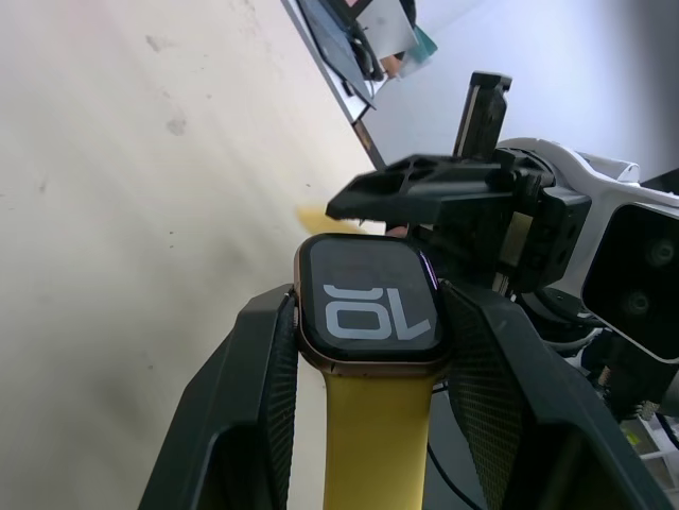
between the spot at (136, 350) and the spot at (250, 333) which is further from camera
spot at (136, 350)
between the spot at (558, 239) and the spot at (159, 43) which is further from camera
spot at (159, 43)
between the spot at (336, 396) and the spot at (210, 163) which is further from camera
spot at (210, 163)
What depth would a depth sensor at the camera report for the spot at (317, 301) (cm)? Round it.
9
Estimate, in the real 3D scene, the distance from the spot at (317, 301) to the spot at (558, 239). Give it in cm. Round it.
10
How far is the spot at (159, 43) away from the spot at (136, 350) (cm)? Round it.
19
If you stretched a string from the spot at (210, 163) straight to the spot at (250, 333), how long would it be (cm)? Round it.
19
